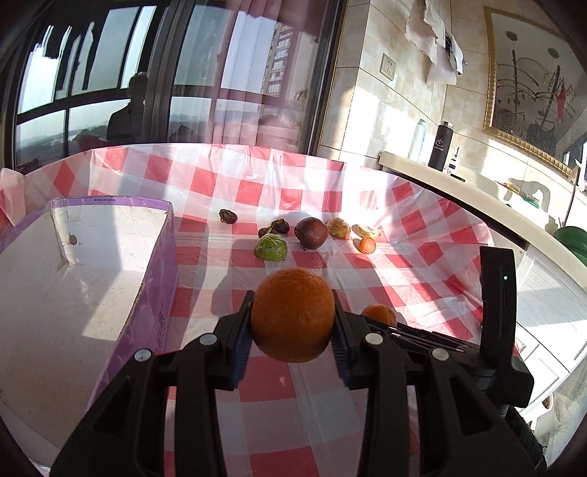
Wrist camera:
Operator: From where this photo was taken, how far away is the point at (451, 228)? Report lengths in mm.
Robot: roughly 438 millimeters
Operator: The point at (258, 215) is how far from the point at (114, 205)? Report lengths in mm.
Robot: roughly 338 millimeters
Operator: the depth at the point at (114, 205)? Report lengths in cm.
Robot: roughly 24.4 centimeters
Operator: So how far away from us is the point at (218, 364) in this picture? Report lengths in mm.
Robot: roughly 67 millimeters
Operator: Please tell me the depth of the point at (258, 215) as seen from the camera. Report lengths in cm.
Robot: roughly 53.7 centimeters
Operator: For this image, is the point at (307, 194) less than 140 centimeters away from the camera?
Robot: yep
